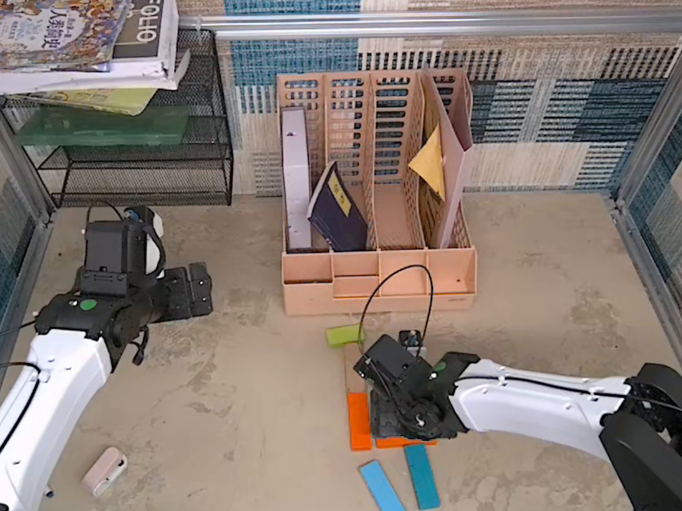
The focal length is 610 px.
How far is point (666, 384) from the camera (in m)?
0.500
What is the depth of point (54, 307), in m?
0.583
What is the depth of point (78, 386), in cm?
52.6
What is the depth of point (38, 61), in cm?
78.1
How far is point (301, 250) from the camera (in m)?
1.146
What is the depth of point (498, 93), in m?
1.098
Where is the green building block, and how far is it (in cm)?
(338, 333), 103.4 cm
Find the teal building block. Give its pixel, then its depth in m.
(417, 457), 0.897 m
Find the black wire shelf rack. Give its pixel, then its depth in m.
(173, 144), 0.955 m
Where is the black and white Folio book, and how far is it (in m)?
(149, 52), 0.810 m
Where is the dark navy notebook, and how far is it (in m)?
(336, 209), 1.080 m
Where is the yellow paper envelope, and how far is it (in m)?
(427, 164), 0.924 m
